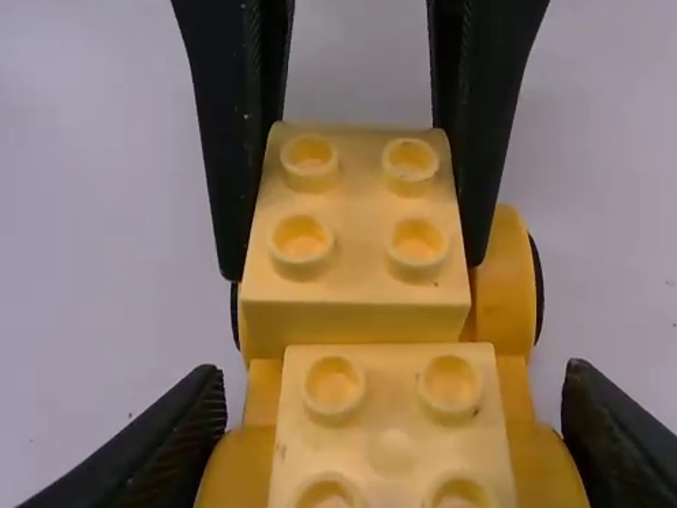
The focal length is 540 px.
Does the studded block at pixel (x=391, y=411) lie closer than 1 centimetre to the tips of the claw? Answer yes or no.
No.
